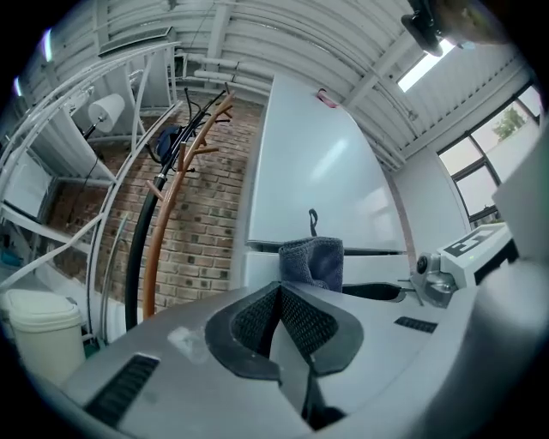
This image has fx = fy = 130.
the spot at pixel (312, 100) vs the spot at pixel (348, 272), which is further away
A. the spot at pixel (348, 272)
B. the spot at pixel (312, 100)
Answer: B.
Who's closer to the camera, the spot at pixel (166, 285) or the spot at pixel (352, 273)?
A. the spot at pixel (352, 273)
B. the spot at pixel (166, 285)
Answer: A.
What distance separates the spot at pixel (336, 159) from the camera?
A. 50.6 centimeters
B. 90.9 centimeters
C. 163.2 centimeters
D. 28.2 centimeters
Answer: D.
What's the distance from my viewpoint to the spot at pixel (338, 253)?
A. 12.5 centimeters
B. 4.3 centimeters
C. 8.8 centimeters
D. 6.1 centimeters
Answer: A.
